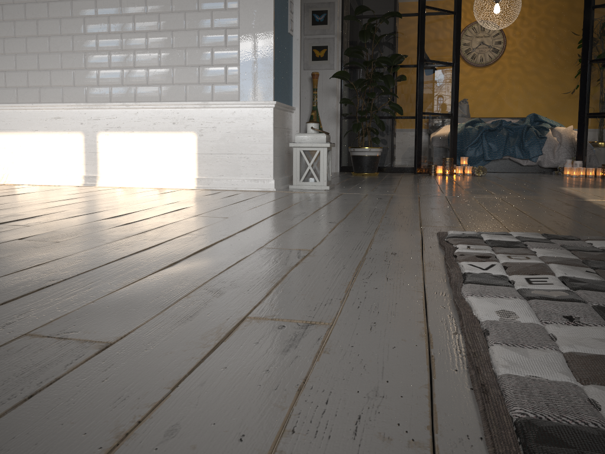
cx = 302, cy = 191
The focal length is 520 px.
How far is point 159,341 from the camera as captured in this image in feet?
2.67

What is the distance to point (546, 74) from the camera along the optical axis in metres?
8.09

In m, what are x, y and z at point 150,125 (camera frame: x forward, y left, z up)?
(3.67, 1.07, 0.46)

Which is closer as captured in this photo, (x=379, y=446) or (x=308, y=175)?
(x=379, y=446)

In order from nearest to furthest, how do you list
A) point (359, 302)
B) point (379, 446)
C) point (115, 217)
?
point (379, 446) → point (359, 302) → point (115, 217)

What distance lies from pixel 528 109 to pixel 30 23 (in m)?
7.06

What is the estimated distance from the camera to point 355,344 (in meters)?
0.80

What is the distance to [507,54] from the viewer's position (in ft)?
26.9

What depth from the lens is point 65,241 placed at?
1637 mm

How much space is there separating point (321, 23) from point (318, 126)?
105 inches

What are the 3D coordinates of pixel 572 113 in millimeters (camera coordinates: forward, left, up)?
(8059, -4158, 1203)

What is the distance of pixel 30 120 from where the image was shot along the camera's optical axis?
387 cm

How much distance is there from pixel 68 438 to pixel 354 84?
16.7 ft

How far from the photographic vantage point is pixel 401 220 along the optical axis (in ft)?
7.03

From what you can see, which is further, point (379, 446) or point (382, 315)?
point (382, 315)

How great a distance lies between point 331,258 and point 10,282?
0.77 m

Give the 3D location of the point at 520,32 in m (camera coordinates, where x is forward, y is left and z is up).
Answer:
(8.12, -3.39, 2.47)

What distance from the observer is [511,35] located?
8154 mm

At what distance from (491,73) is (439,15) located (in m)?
3.05

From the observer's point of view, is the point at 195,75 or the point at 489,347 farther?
the point at 195,75

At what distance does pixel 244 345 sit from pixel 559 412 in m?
0.44

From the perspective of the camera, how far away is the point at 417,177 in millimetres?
5260

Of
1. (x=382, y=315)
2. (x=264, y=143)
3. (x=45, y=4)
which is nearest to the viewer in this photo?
(x=382, y=315)
